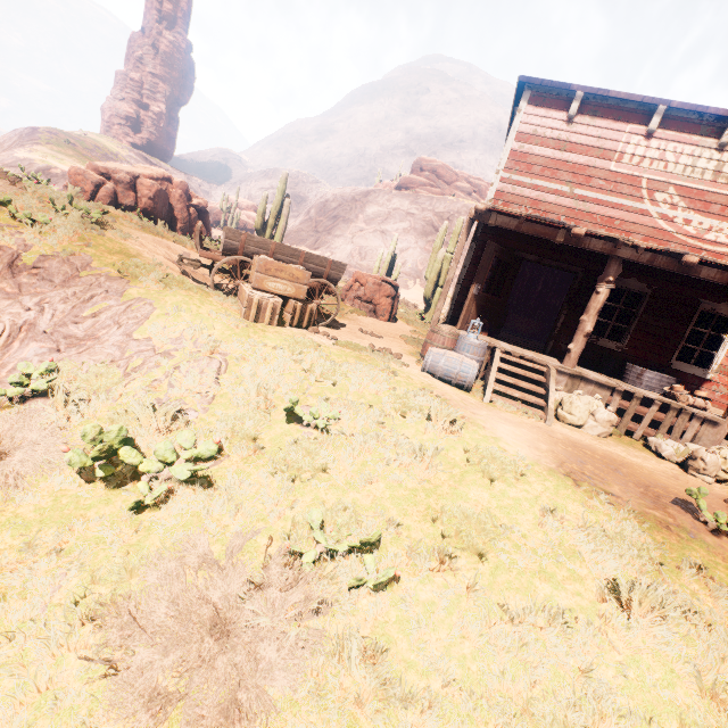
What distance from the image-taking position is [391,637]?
2.68m

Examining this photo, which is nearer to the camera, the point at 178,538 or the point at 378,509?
the point at 178,538

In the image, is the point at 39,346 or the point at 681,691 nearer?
the point at 681,691

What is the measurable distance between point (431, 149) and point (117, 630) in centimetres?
8910

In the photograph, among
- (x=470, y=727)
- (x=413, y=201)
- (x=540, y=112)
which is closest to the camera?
(x=470, y=727)

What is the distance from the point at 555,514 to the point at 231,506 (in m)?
3.40

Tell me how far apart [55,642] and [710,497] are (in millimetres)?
8097

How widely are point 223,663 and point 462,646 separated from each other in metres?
1.67

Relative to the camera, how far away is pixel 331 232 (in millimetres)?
46125

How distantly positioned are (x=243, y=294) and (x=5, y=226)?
384 cm

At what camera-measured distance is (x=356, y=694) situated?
2.32 m

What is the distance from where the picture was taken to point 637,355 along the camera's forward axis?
920cm

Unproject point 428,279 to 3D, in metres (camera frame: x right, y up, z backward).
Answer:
(2.89, 3.81, -16.38)

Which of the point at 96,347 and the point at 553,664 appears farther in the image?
the point at 96,347

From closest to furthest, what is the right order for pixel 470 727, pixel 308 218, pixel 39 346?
pixel 470 727, pixel 39 346, pixel 308 218

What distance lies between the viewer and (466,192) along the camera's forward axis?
4975cm

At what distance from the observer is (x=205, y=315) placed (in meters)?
6.24

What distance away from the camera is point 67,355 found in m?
5.14

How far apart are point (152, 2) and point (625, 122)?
74.2m

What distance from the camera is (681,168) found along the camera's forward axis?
8.41 meters

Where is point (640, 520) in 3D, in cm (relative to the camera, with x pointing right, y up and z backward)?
(326, -184, -429)

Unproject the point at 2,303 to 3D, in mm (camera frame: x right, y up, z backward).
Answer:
(-5395, 909, -5438)

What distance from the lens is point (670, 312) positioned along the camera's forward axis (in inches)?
350
